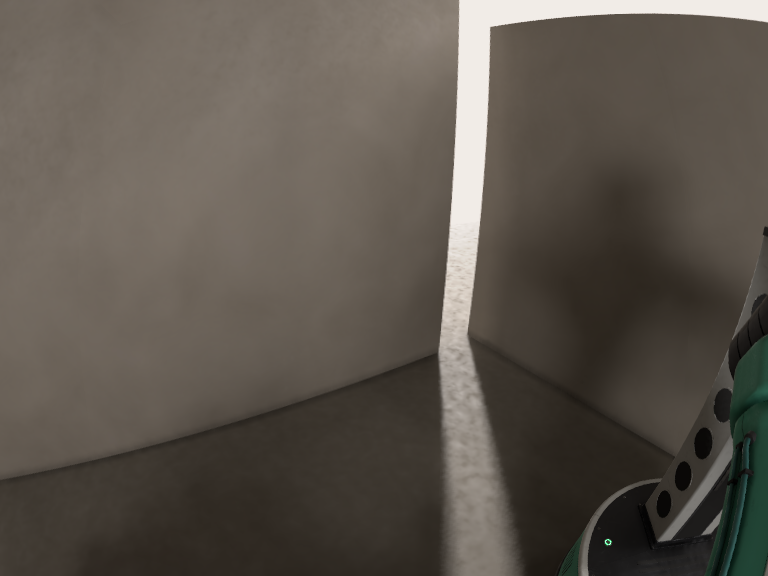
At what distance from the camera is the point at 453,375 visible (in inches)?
68.67

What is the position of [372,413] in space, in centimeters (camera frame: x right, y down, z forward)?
(-4.6, 49.8, 149.2)

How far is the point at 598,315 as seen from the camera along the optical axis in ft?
4.60

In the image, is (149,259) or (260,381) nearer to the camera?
(149,259)

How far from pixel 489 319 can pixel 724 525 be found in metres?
1.78

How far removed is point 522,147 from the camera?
1.55 meters

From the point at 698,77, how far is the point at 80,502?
8.170 feet

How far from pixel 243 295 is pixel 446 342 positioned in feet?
3.75

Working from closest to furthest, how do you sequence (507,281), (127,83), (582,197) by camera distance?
(127,83)
(582,197)
(507,281)

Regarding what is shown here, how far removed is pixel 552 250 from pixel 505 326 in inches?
18.96

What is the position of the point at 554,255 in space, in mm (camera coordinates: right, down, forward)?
(721, -137, 1536)

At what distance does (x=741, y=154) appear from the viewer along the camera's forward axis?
80.1 centimetres

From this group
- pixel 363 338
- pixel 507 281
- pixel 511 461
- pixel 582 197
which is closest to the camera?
pixel 511 461

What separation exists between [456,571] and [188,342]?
1.09 metres

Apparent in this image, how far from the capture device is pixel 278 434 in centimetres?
135.1

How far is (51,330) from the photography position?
89.3cm

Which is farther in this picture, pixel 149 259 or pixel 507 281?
pixel 507 281

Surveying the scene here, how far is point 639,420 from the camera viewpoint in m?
1.28

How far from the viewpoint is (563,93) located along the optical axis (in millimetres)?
1305

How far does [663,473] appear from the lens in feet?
3.55

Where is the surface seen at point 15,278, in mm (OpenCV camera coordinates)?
(-1086, -28, 782)

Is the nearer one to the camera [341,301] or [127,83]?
[127,83]

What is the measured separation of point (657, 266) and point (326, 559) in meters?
1.43
